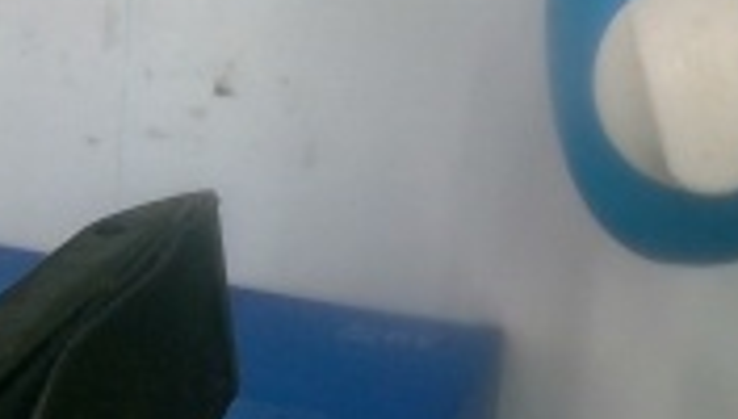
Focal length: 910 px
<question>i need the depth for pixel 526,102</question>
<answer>32.6 centimeters.</answer>
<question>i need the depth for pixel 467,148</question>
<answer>33.5 centimeters.</answer>
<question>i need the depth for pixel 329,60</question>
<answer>34.6 centimeters.</answer>
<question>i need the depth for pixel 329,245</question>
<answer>35.5 centimeters.</answer>
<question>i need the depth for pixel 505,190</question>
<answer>33.3 centimeters.</answer>
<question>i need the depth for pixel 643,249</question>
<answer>16.6 centimeters.</answer>
